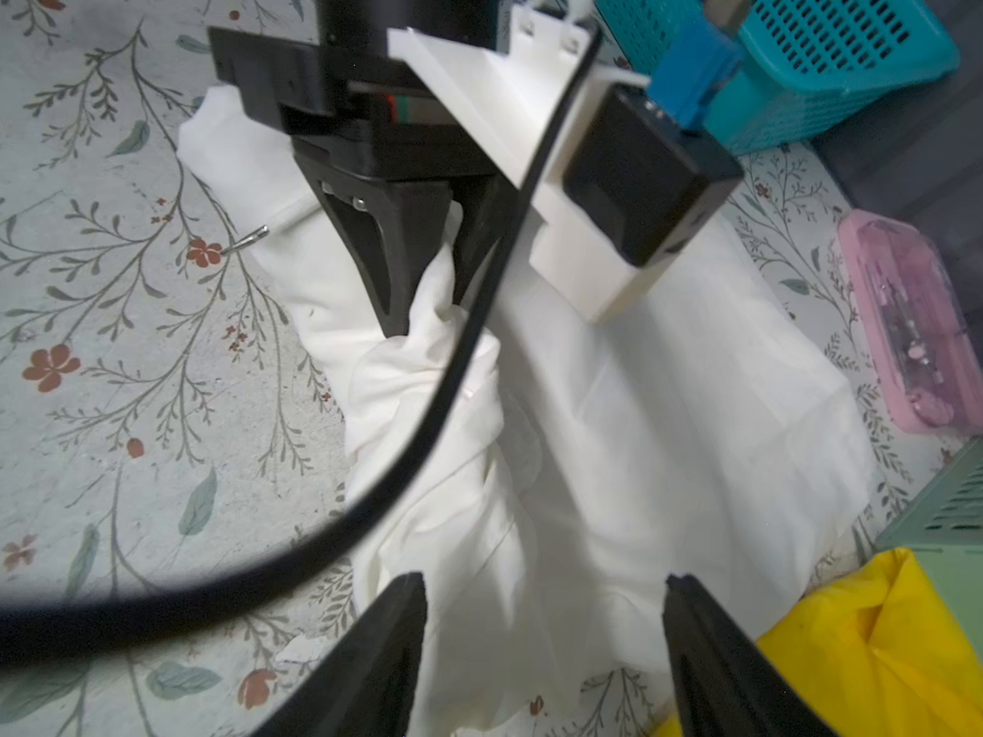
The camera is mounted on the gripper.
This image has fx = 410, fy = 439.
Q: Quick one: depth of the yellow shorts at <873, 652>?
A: approx. 24.6cm
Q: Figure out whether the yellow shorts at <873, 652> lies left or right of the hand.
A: right
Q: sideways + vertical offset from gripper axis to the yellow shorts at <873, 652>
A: right: 19.1cm and down: 16.7cm
